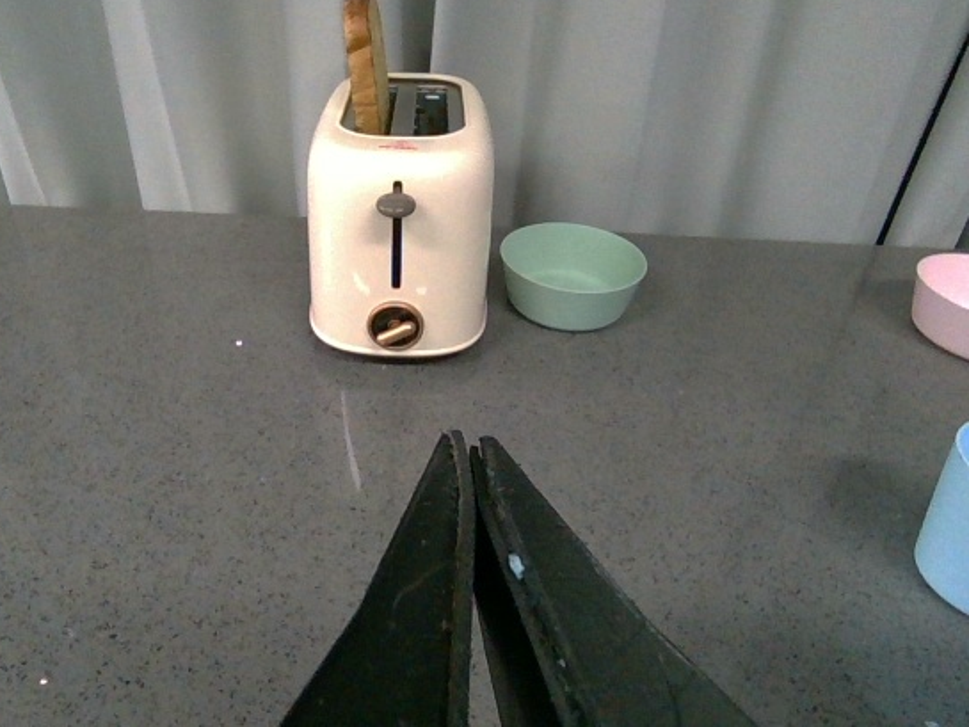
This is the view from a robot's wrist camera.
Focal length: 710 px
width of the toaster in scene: 12.2 cm.
